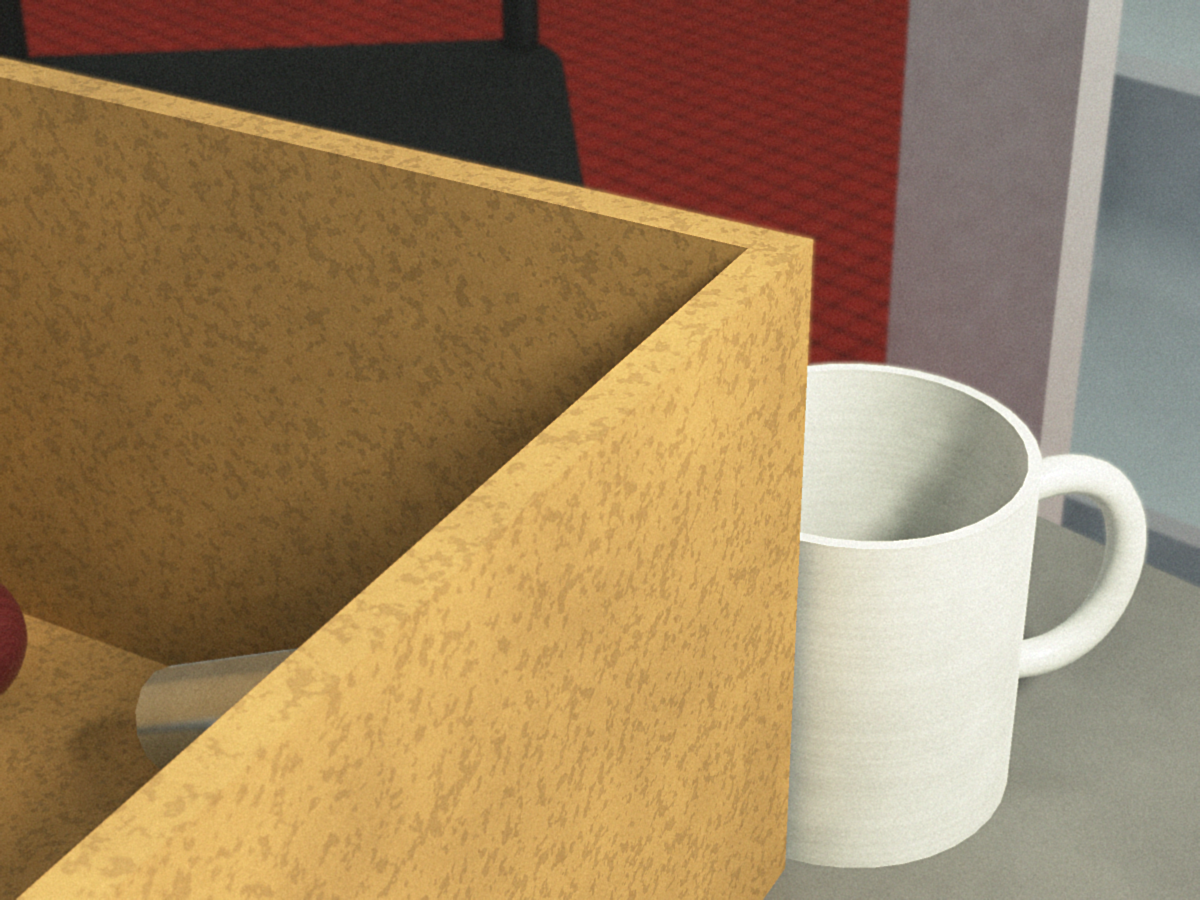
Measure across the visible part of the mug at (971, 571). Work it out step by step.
True size ≈ 11.2 cm
Endpoints: (959, 842), (979, 392)
Size in the image = √((979 − 959)² + (842 − 392)²) = 450 px
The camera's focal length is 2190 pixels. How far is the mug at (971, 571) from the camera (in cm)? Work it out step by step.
Depth = focal length × true size / size in the image = 2190 × 11.2 / 450 = 54.5 cm
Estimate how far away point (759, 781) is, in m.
0.502
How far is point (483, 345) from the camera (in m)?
0.492
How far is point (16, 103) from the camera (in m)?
0.530
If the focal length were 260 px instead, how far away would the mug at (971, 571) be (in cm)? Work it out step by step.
Depth = focal length × true size / size in the image = 260 × 11.2 / 450 = 6.5 cm
